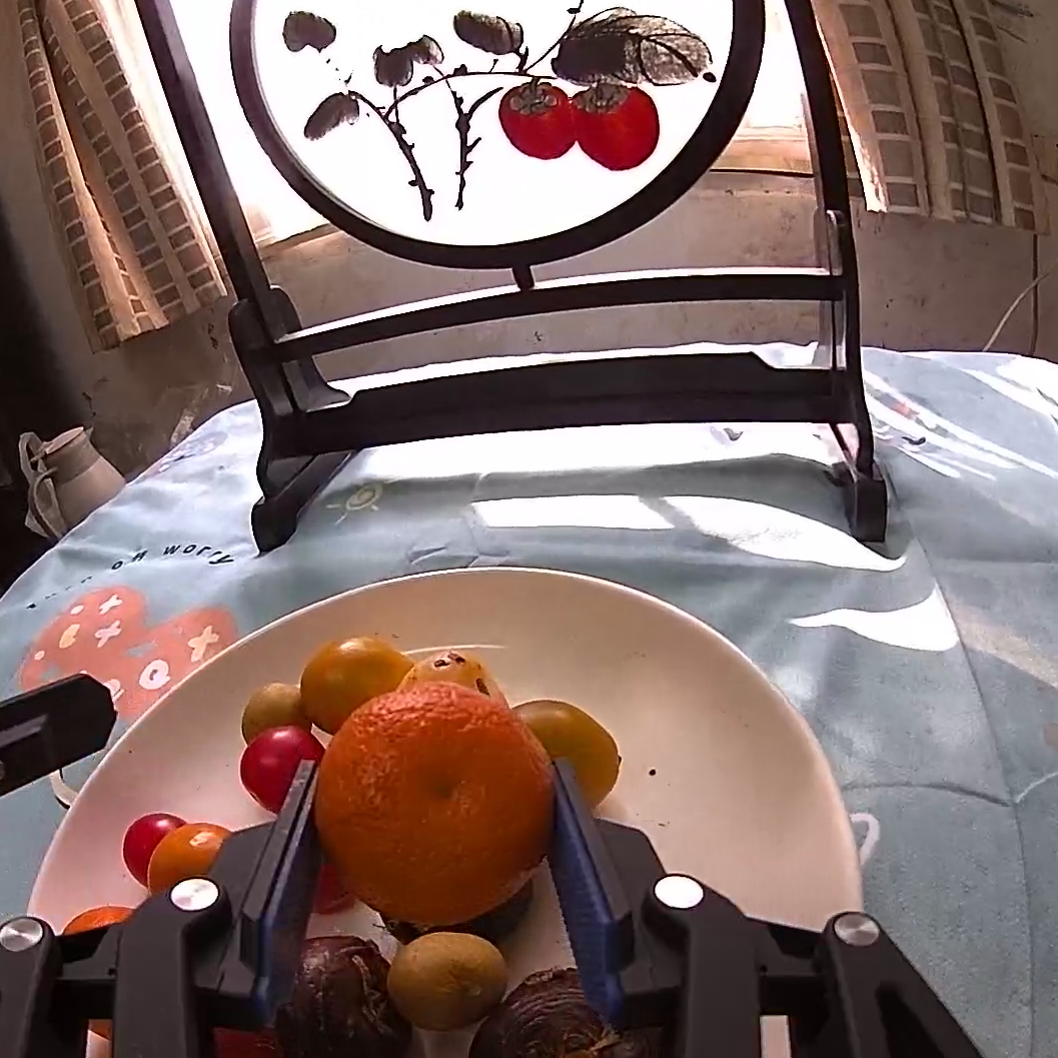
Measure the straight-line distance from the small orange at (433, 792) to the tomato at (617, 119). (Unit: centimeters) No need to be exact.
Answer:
29 cm
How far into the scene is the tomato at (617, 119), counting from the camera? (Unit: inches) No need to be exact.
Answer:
8 in
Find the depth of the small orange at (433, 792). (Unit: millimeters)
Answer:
98 mm
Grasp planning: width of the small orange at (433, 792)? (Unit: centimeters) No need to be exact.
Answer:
4 cm
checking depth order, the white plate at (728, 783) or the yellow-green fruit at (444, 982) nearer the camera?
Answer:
the yellow-green fruit
